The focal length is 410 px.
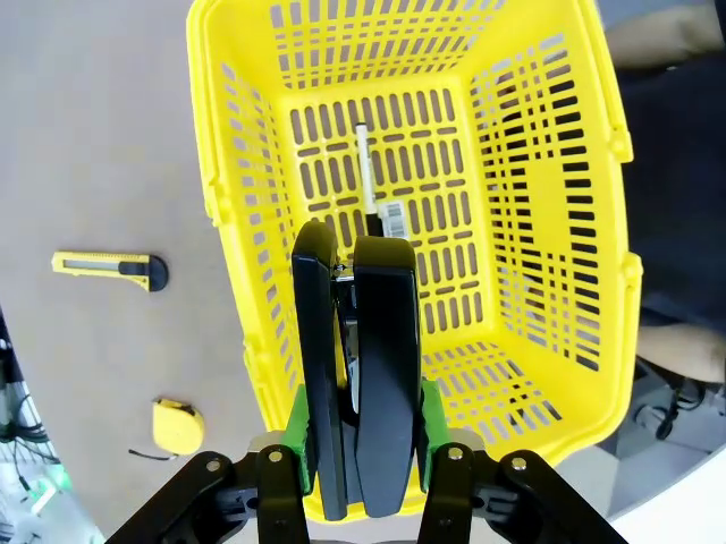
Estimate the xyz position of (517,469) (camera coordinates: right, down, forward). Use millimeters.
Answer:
(39, 47, 90)

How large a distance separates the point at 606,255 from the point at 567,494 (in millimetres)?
222

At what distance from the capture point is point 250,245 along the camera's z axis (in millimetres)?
224

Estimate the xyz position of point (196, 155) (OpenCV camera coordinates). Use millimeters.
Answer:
(-163, -124, 367)

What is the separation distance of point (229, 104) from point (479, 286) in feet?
1.01

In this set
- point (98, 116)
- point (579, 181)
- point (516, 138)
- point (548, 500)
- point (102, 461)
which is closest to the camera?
point (548, 500)

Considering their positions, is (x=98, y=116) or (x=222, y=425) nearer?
(x=98, y=116)

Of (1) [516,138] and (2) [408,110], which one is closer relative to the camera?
(1) [516,138]

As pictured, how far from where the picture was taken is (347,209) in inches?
15.38

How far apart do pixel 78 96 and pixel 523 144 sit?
45.1 centimetres

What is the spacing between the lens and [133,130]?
35.2cm

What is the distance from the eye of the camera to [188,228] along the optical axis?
38.0 cm

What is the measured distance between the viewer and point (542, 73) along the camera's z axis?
0.26m

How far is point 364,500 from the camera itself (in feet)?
0.46

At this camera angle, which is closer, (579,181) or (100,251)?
(579,181)

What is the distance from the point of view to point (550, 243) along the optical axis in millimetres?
313

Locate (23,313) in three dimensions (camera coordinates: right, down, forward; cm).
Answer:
(-40.5, 3.7, 36.7)

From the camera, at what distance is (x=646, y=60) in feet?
1.16

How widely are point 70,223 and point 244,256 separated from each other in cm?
29.5

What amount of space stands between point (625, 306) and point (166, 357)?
0.43m

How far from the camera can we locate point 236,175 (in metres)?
0.22

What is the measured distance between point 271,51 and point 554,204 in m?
0.24

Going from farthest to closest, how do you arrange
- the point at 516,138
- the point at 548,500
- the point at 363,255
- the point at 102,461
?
the point at 102,461
the point at 516,138
the point at 363,255
the point at 548,500
